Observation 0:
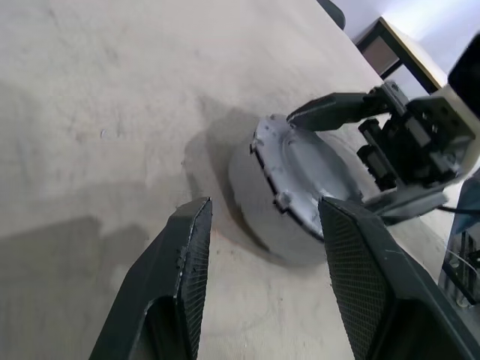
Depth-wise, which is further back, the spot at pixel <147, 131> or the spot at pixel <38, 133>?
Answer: Seen from the camera, of the spot at pixel <147, 131> and the spot at pixel <38, 133> the further one is the spot at pixel <147, 131>.
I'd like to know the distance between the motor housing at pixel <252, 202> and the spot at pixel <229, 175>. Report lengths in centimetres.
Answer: As the crow flies, the motor housing at pixel <252, 202> to the spot at pixel <229, 175> is 2.6 cm.
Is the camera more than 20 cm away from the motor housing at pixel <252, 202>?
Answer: nope
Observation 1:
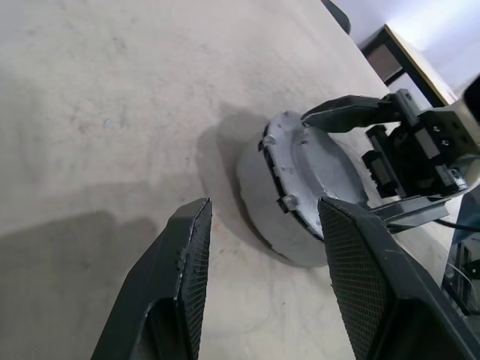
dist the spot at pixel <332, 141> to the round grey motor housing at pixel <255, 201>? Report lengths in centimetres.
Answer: The spot at pixel <332, 141> and the round grey motor housing at pixel <255, 201> are 7.6 cm apart.
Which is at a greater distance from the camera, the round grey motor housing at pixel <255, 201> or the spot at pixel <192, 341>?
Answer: Of the round grey motor housing at pixel <255, 201> and the spot at pixel <192, 341>, the camera is farther from the round grey motor housing at pixel <255, 201>.
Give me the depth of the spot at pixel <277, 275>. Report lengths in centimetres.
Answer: From the viewpoint of this photo, the spot at pixel <277, 275> is 15.8 cm away.
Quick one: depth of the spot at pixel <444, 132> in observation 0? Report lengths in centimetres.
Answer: Along the camera's viewing axis, the spot at pixel <444, 132> in observation 0 is 17.4 cm out.
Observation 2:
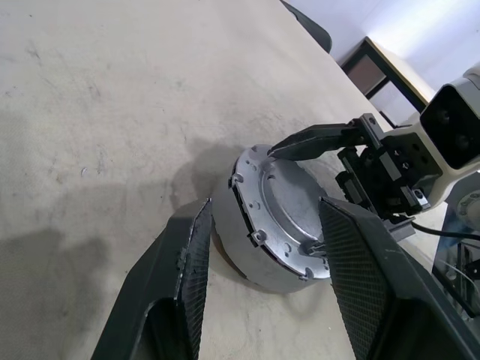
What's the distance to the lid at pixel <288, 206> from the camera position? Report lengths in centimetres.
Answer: In this image, the depth of the lid at pixel <288, 206> is roughly 16.4 cm.
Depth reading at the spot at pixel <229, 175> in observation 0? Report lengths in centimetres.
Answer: The camera sees the spot at pixel <229, 175> in observation 0 at a depth of 17.4 cm.
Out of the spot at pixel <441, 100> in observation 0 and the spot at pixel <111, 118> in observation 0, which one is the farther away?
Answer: When the spot at pixel <441, 100> in observation 0 and the spot at pixel <111, 118> in observation 0 are compared by camera distance, the farther is the spot at pixel <441, 100> in observation 0.
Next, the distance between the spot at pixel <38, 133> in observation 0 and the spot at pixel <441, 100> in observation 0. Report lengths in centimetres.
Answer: In the real scene, the spot at pixel <38, 133> in observation 0 and the spot at pixel <441, 100> in observation 0 are separated by 22.1 cm, point to point.
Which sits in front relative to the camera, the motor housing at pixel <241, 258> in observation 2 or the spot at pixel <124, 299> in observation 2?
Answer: Weighing the motor housing at pixel <241, 258> in observation 2 against the spot at pixel <124, 299> in observation 2 for camera distance, the nearer is the spot at pixel <124, 299> in observation 2.
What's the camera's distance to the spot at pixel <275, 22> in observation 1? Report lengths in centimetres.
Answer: The distance between the lens and the spot at pixel <275, 22> in observation 1 is 35.5 cm.
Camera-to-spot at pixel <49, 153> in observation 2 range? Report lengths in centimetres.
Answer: The distance from the camera to the spot at pixel <49, 153> in observation 2 is 14.3 cm.
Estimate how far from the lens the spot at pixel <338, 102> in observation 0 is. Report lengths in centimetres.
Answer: The spot at pixel <338, 102> in observation 0 sits 18.4 cm from the camera.
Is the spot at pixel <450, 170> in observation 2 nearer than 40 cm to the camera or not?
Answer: yep
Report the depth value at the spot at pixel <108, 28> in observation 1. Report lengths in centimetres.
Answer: In camera coordinates, the spot at pixel <108, 28> in observation 1 has a depth of 17.1 cm.
